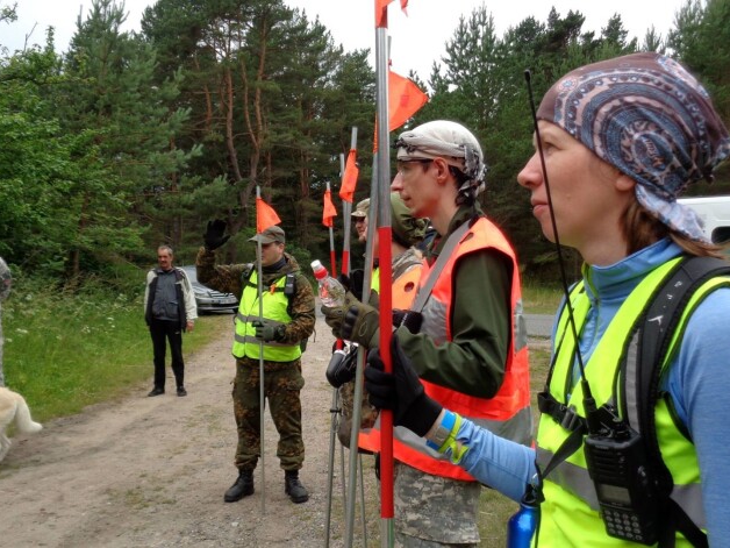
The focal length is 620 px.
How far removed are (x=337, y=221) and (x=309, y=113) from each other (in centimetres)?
624

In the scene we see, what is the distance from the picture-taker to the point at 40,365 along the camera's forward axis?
9.20m

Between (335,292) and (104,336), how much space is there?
33.2 ft

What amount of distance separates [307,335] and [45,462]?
3.13 metres

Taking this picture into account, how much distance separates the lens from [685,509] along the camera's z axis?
38.3 inches

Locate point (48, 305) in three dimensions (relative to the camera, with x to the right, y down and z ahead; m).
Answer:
(-6.51, 0.64, 12.73)

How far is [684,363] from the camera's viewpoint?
37.0 inches

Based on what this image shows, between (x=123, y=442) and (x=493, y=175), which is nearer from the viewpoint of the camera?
(x=123, y=442)

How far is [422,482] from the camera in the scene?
7.02ft

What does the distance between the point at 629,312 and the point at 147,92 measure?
24.0 metres

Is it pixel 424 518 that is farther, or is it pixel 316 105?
pixel 316 105

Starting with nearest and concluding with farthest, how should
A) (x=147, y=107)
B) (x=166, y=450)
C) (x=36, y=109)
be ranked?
(x=166, y=450)
(x=36, y=109)
(x=147, y=107)

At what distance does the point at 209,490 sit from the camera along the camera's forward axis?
532cm

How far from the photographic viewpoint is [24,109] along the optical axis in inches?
558

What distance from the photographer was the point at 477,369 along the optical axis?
1.90 meters

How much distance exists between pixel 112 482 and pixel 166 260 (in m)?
4.17

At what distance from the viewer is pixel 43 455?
6265mm

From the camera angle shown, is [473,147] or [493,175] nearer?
[473,147]

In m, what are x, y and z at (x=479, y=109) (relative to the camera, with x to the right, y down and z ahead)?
(5.17, -7.40, 28.12)

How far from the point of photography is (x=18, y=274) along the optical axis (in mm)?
14051

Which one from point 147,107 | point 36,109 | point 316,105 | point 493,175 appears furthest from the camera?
point 316,105

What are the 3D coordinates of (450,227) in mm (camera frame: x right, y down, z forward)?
(307, -167, 2235)

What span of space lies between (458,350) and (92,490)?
463 cm
